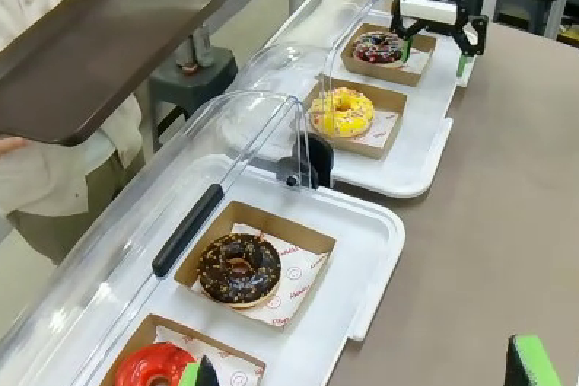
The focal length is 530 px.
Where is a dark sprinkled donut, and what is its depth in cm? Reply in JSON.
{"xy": [239, 267], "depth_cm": 57.9}
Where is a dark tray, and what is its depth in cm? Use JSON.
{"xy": [26, 85], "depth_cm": 55.6}
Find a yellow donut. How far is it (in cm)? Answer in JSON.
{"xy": [340, 114], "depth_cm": 75.0}
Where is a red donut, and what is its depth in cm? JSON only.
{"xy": [152, 364], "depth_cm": 49.1}
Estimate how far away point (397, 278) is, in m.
0.61
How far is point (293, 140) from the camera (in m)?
0.63
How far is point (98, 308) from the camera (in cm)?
36.4
